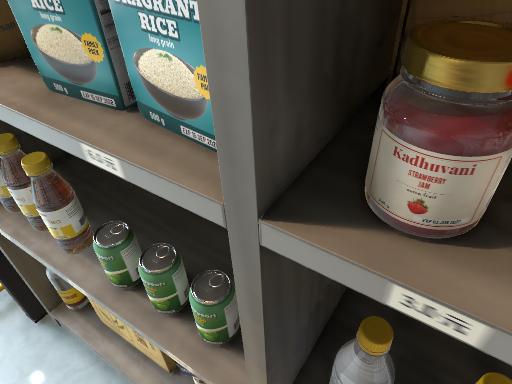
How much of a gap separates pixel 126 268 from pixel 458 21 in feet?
1.88

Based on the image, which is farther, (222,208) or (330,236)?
(222,208)

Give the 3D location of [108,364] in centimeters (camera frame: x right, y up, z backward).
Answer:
(-41.7, -48.8, -107.0)

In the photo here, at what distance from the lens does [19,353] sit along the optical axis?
3.628 ft

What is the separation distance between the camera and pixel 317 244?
0.742 ft

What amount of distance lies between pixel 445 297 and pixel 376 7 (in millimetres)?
221

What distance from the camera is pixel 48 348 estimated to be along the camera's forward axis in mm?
1114

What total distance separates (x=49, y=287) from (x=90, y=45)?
0.97 meters

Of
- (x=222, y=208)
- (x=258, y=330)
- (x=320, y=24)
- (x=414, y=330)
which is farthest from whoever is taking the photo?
(x=414, y=330)

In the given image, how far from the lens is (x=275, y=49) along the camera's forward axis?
19.1 centimetres

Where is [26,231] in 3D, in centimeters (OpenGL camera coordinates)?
(-47.2, -8.1, -77.9)

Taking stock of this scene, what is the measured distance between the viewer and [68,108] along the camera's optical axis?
0.37 metres

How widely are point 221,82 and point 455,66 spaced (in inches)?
4.25

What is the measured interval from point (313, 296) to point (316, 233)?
24.6 centimetres

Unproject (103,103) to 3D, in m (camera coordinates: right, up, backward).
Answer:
(-0.147, 0.085, -0.364)

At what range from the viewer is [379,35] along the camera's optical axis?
0.32 meters

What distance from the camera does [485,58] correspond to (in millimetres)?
161

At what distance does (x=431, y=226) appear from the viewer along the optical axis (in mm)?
215

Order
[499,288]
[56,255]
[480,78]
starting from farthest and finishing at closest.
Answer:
[56,255] → [499,288] → [480,78]

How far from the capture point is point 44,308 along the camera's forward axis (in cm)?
118.2

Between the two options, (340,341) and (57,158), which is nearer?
(340,341)

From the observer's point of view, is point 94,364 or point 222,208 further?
point 94,364

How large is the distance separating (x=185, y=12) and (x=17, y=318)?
129.5 centimetres
